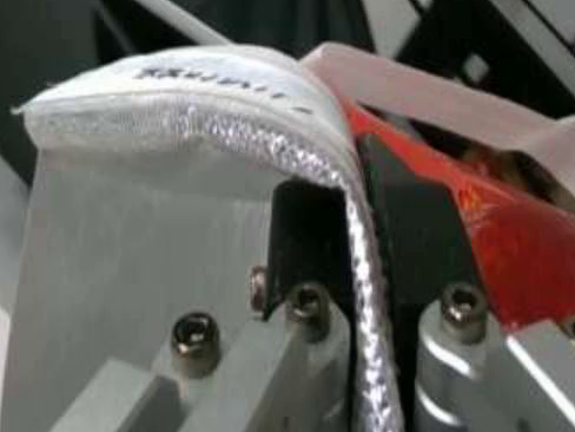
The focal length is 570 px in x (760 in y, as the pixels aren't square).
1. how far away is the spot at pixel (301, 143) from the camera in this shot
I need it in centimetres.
12.2 centimetres.
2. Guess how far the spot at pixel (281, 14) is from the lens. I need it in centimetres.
118.9 centimetres.
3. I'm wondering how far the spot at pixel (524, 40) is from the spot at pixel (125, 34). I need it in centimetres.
183.6 centimetres.
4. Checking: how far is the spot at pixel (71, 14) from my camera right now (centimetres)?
108.3 centimetres.
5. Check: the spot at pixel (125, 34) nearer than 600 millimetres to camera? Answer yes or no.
No.
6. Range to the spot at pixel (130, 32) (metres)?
1.189 metres.
